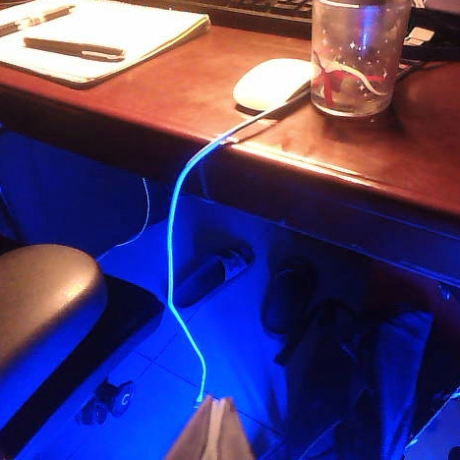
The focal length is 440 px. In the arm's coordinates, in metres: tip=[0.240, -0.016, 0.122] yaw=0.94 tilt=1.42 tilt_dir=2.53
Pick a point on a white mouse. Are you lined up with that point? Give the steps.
White mouse: at (273, 84)
Where the gripper would land if lowered straight down: below the picture
Error right in the picture ≈ 0.011 m
Error up in the picture ≈ 0.365 m
Picture right, in the arm's axes = (cos(yaw), sin(yaw)) = (cos(0.94), sin(0.94)) = (0.590, 0.808)
Picture up, in the arm's axes = (-sin(yaw), cos(yaw)) = (-0.808, 0.590)
Move = error right * picture right + error up * picture up = 0.011 * (0.590, 0.808) + 0.365 * (-0.808, 0.590) = (-0.288, 0.224) m
New position = tip + move = (0.240, -0.016) + (-0.288, 0.224) = (-0.048, 0.208) m
Distance to move = sqrt((-0.288)^2 + 0.224^2) = 0.365 m
Lined up (within 0.02 m)? 0.365 >= 0.02, so no
